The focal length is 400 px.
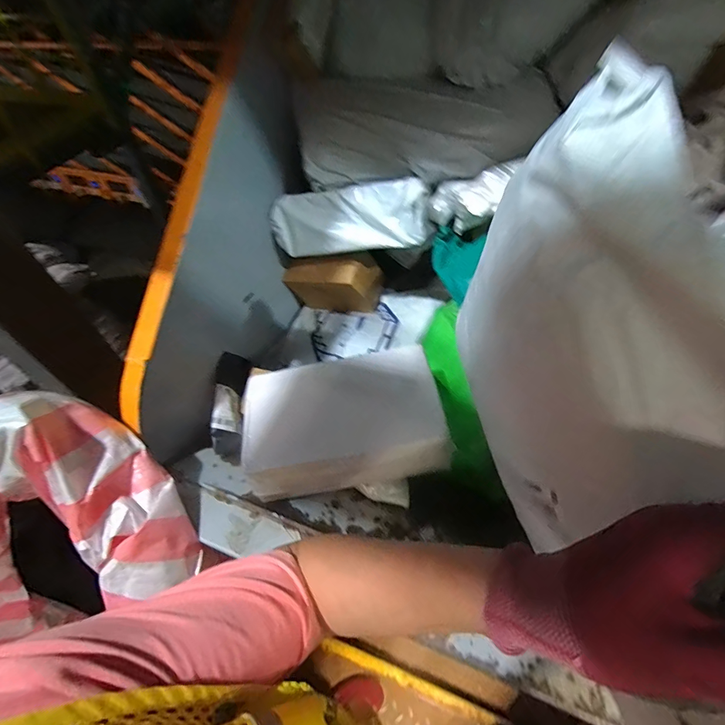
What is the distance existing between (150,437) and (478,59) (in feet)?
2.597

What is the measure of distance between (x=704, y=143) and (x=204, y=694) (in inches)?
29.88

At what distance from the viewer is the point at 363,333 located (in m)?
0.785

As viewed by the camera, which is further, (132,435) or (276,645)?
(132,435)

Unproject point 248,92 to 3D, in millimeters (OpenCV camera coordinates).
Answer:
(-169, -401, 588)

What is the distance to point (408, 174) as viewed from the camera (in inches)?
25.03

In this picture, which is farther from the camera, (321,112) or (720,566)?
(321,112)

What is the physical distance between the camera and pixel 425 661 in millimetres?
1100

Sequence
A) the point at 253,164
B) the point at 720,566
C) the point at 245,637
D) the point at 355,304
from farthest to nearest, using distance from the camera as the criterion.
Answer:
the point at 355,304, the point at 253,164, the point at 245,637, the point at 720,566

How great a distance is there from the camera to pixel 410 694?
1055mm

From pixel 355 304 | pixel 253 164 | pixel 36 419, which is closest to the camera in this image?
pixel 36 419

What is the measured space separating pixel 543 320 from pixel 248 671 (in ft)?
0.934

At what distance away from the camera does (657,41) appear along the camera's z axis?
20.60 inches

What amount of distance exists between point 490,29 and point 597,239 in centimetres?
54.2

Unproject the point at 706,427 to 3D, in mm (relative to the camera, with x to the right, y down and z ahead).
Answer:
(169, 32, 194)

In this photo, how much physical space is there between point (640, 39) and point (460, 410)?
56.1cm

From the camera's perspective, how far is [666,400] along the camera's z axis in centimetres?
20.2

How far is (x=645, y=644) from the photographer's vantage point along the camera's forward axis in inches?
5.88

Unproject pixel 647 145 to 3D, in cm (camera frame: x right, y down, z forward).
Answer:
(13.9, -10.6, 19.3)

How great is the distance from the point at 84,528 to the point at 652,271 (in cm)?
58.6

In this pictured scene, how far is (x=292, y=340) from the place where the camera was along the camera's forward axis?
32.68 inches

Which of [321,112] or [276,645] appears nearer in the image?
[276,645]

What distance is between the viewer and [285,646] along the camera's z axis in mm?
271
